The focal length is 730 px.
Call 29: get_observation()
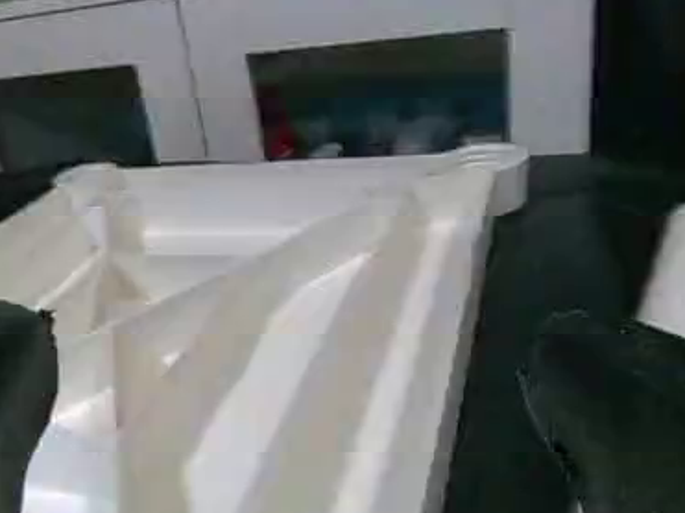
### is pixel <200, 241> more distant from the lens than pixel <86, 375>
yes

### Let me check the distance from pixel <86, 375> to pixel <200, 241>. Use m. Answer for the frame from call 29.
About 0.186 meters, straight-line.

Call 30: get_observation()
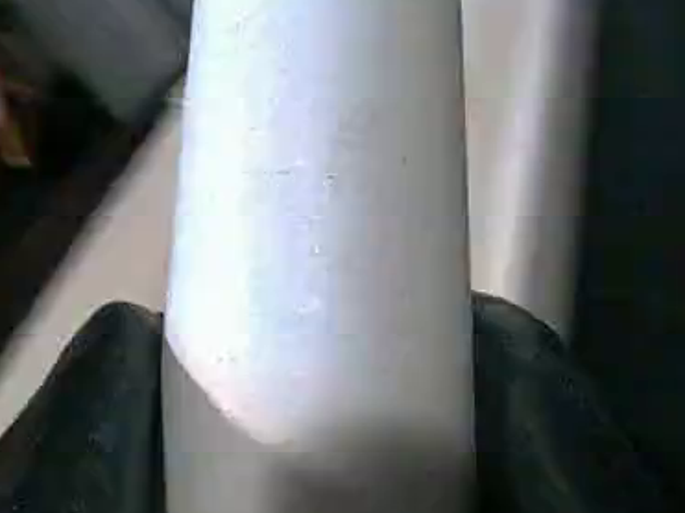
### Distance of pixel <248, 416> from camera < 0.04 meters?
no

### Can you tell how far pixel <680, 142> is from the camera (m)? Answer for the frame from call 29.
Pixel <680, 142> sits about 0.742 meters away.

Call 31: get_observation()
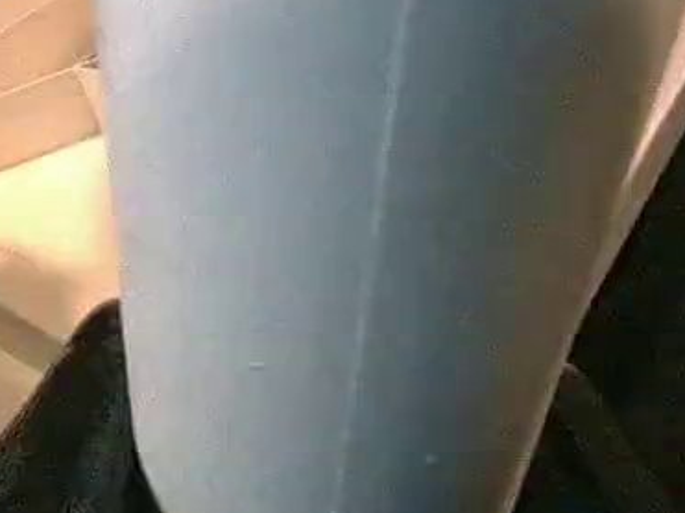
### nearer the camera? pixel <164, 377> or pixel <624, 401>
The nearer one is pixel <164, 377>.

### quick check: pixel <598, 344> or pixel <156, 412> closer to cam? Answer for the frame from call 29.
The nearer one is pixel <598, 344>.

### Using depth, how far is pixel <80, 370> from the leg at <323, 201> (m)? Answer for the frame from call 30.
My estimate is 0.033 meters.

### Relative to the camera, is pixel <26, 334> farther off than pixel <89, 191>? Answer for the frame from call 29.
no

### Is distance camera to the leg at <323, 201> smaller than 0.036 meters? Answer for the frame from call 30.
no

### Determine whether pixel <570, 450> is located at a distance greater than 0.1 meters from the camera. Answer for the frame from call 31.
no

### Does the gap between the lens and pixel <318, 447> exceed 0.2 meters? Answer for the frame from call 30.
no

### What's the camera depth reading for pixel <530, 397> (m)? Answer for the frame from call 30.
Around 0.081 meters.

